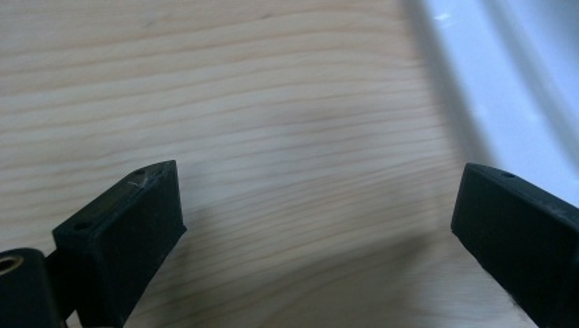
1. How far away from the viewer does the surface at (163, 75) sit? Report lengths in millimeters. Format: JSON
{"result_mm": 128}
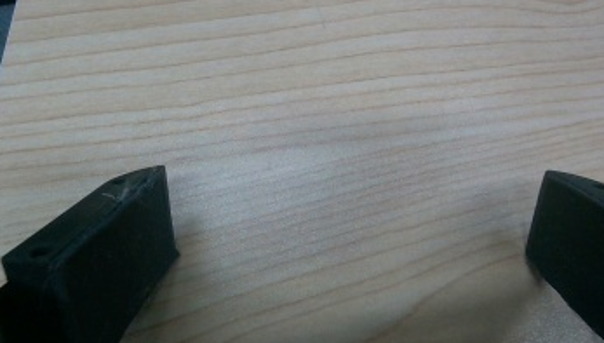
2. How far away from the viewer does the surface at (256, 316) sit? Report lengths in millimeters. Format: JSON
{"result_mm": 92}
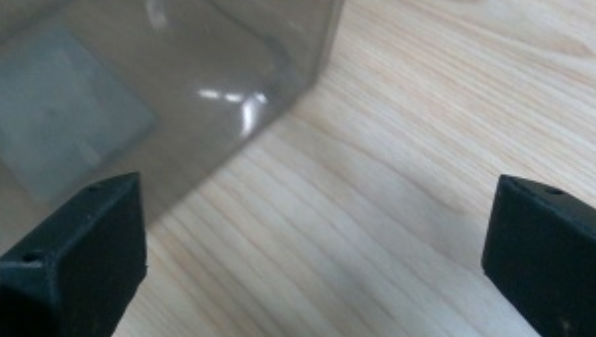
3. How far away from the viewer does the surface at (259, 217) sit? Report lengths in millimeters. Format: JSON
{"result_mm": 145}
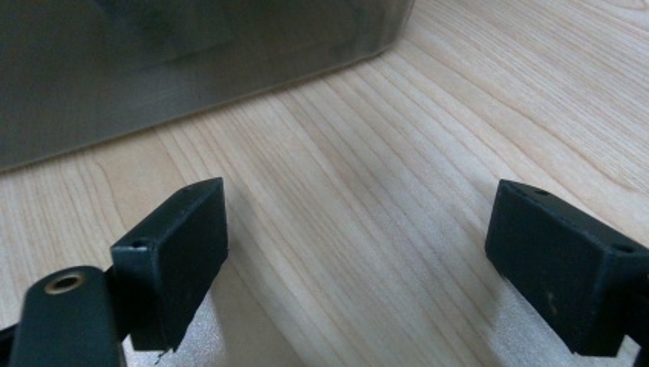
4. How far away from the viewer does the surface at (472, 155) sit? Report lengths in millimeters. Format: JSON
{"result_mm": 117}
